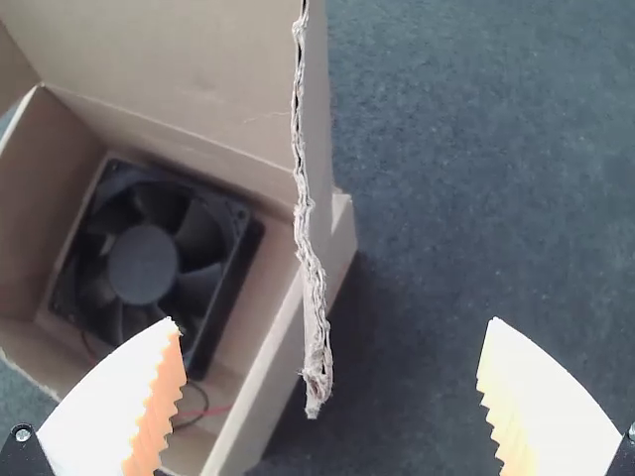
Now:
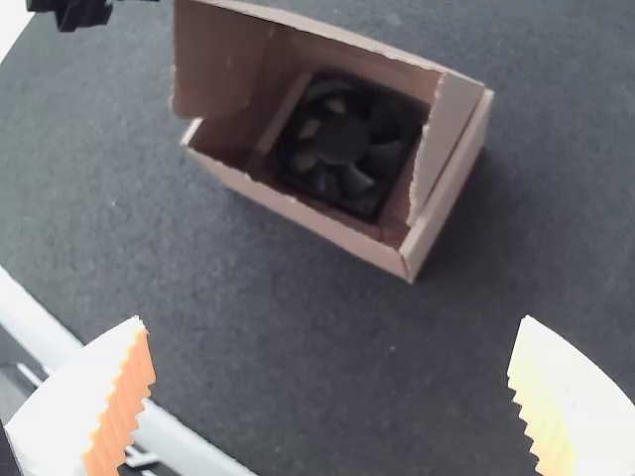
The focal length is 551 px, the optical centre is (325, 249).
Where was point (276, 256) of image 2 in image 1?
hidden
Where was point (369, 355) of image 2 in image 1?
out of view
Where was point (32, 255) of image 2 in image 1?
out of view
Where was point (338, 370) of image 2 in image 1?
out of view
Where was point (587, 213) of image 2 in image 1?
hidden
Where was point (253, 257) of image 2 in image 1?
hidden
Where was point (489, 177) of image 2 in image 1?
[365, 315]
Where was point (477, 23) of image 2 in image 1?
[350, 58]
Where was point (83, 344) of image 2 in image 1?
out of view
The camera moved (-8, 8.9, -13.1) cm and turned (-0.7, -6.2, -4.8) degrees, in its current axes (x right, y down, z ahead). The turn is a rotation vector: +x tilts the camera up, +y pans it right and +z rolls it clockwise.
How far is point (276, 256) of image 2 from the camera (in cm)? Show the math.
Same point in image 1: hidden, so can't triangulate
Estimated depth ≈ 42.3 cm
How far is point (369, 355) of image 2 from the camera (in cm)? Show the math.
Same point in image 1: out of view, so can't triangulate
Estimated depth ≈ 39.2 cm
